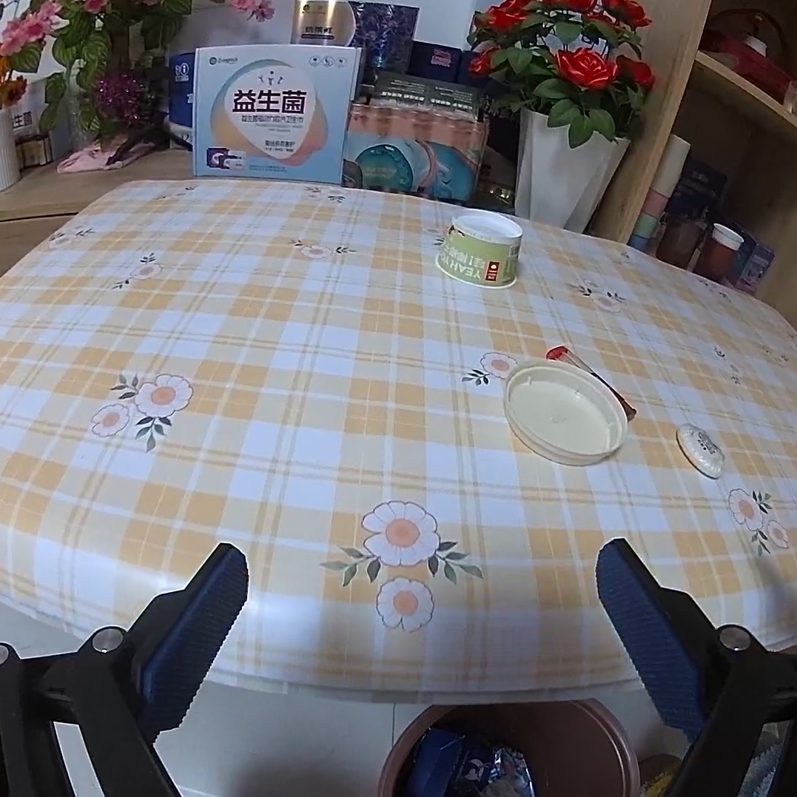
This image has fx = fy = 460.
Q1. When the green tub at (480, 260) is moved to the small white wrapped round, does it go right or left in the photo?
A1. right

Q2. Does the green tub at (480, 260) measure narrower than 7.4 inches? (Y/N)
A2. Y

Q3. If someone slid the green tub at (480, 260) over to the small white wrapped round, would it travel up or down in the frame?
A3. down

